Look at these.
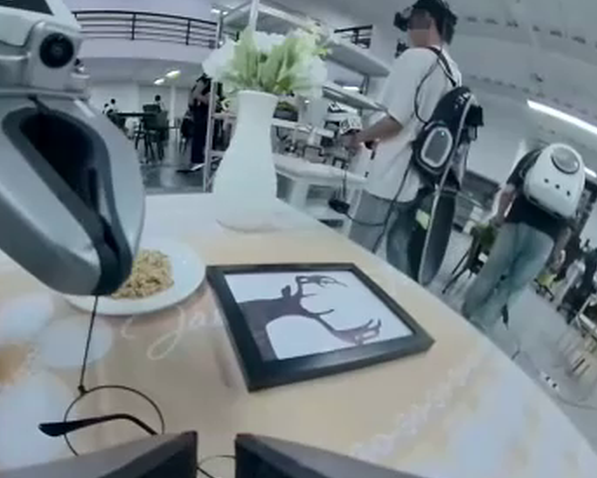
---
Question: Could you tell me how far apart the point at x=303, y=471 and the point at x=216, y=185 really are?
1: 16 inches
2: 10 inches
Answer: 1

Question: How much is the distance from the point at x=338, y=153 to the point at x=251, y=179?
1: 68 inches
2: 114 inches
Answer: 2

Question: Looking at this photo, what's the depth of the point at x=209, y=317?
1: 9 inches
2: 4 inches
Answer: 1

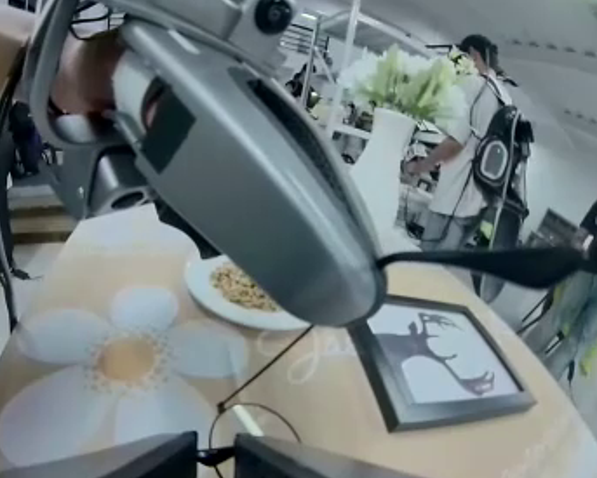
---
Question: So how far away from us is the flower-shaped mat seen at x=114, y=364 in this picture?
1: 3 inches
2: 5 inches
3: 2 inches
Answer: 2

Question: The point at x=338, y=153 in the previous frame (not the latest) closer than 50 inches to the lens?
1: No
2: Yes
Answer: 1

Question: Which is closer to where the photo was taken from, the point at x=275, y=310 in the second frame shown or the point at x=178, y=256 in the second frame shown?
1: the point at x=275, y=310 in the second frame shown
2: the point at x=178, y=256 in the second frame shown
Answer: 1

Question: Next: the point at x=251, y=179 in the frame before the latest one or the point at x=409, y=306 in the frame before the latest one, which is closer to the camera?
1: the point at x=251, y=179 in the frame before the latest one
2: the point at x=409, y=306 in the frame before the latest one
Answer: 2

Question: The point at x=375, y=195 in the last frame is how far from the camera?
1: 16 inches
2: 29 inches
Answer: 1

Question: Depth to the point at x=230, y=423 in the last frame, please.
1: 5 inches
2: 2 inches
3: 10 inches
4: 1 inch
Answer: 1

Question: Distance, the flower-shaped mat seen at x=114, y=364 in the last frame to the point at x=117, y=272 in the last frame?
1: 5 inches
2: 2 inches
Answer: 1

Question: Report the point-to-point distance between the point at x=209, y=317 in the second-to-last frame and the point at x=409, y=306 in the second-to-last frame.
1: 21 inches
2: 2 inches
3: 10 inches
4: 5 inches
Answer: 3

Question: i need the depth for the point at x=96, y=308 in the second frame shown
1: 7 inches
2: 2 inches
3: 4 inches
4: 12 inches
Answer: 1

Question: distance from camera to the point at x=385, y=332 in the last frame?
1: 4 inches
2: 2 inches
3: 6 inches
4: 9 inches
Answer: 4

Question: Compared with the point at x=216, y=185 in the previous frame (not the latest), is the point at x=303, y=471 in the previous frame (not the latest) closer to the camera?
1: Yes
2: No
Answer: 1

